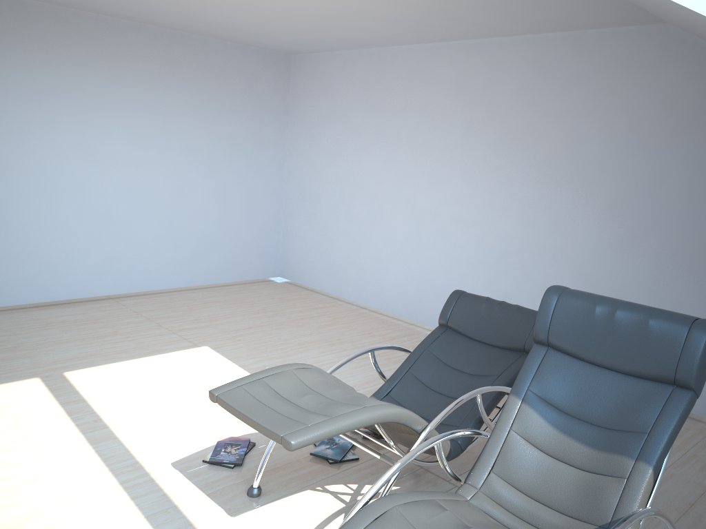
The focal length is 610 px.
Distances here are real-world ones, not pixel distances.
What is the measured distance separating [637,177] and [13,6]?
5642 mm

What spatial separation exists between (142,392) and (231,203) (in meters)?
3.61

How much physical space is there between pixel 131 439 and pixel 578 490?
2550 mm

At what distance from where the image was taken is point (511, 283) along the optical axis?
5.73 m

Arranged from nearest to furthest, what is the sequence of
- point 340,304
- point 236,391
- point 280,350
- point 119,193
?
point 236,391
point 280,350
point 119,193
point 340,304

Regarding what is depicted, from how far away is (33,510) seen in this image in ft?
9.59

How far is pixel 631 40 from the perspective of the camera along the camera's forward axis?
189 inches

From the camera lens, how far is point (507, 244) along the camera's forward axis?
18.8 ft

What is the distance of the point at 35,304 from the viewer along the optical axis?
6182 millimetres

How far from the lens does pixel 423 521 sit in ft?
7.21

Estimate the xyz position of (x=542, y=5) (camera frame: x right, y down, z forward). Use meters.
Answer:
(1.36, -1.86, 4.38)

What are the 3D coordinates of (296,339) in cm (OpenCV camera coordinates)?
(-54, 72, 581)

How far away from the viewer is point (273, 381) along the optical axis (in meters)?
2.91

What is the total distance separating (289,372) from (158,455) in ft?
3.60

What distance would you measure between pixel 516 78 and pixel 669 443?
3.98 meters

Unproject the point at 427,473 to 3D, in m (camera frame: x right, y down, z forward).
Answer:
(0.44, 1.22, 3.56)

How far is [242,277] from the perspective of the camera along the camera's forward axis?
310 inches

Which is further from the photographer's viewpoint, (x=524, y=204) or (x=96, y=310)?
(x=96, y=310)

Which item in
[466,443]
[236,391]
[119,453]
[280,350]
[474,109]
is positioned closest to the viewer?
[236,391]

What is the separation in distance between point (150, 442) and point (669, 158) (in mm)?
4206

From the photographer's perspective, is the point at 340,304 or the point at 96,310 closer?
the point at 96,310

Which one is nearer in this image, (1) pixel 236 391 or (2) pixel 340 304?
(1) pixel 236 391

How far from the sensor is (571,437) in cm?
259
